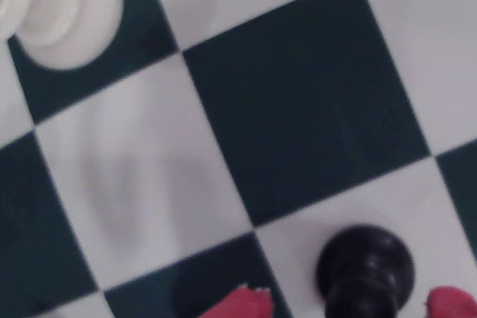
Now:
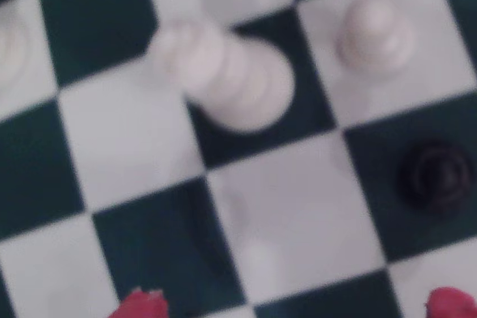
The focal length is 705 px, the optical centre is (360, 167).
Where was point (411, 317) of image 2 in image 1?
[293, 290]
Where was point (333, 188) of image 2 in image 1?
[178, 131]
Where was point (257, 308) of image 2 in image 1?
[108, 294]
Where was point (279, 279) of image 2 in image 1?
[131, 256]
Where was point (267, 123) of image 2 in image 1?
[92, 54]
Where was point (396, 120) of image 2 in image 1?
[250, 35]
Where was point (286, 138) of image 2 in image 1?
[118, 71]
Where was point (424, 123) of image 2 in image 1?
[285, 34]
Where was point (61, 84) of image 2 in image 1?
out of view
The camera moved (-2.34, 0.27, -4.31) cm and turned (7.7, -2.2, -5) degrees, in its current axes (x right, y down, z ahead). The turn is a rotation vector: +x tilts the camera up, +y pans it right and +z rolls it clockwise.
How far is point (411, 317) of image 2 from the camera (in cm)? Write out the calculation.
In image 1: (293, 290)
Lens distortion: small
Corrected for the turn = (293, 290) rotated by (-7.7, 2.2, 5) degrees = (304, 384)
Disparity in x = 304 − 411 = -107 px
Pixels from centre = 304 − 360 = -56 px
Depth = (focal length × move right − pixels from centre × move ahead) / disparity = (705 × (-2.34) − (-56) × (-4.31)) / (-107) = (-1649.7 − 241.36) / (-107) = -1891.06 / (-107) = 17.7 cm
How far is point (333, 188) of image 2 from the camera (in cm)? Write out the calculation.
In image 1: (178, 131)
Lens distortion: too large to triangulate
Depth by eye ≈ 17.7 cm
